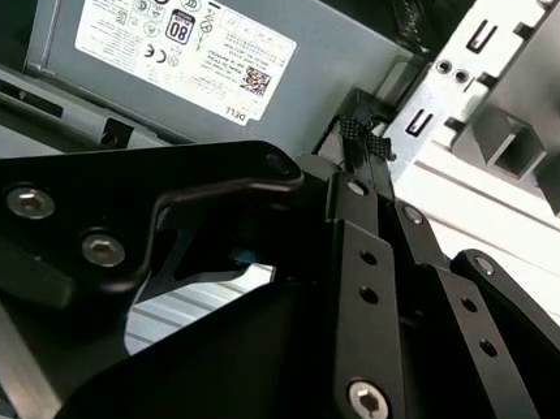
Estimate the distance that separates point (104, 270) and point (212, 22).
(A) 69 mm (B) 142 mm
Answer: B
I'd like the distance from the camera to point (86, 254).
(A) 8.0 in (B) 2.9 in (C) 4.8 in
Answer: B
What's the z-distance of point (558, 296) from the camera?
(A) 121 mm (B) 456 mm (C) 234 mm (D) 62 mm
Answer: B
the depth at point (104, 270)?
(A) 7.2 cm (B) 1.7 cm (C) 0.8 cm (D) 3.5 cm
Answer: A
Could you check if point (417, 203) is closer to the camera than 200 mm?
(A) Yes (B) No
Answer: B
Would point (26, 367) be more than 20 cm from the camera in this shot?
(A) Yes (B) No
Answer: B
